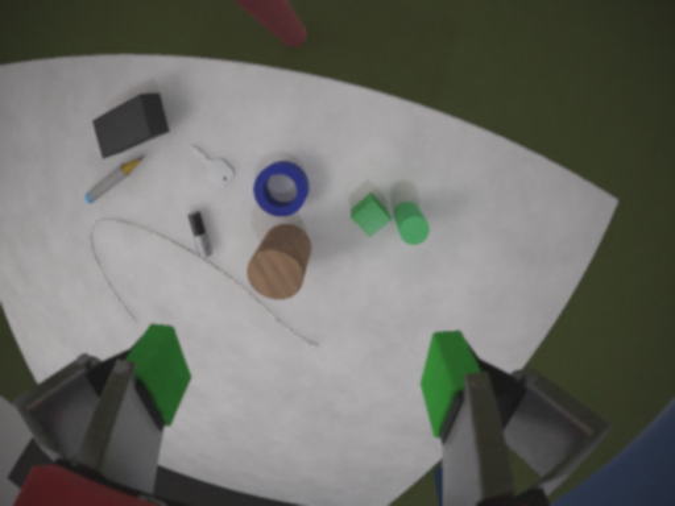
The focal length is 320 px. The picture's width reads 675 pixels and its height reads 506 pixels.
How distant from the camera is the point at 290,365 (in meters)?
0.409

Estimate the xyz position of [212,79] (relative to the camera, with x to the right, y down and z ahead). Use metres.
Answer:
(-0.118, -0.165, 0.256)

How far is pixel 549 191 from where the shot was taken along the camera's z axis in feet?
0.941

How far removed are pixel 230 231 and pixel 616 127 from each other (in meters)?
1.581

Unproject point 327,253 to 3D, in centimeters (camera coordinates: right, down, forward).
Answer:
(-1.0, 0.1, 33.2)

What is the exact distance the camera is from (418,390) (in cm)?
42.3

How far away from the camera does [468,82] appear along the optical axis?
0.960 m

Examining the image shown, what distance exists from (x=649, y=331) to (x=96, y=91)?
9.437 feet

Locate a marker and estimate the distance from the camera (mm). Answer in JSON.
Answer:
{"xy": [111, 181], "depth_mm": 287}

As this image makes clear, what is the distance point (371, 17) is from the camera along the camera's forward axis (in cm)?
88.1

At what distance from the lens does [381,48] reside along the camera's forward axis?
0.930 metres

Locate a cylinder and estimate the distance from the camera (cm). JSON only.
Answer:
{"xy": [280, 262], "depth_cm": 26.8}

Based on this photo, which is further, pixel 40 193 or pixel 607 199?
pixel 40 193

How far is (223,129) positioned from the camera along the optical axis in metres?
0.278

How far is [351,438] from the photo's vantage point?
1.597 feet

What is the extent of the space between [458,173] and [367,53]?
0.894m

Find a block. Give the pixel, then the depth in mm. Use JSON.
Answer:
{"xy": [131, 124], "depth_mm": 241}

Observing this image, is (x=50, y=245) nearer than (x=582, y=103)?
Yes

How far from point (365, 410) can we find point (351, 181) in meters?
0.346

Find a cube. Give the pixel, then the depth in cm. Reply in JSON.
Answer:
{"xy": [371, 214], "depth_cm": 28.3}

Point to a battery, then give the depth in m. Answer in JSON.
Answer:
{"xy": [199, 233], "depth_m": 0.313}

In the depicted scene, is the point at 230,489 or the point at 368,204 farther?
the point at 230,489
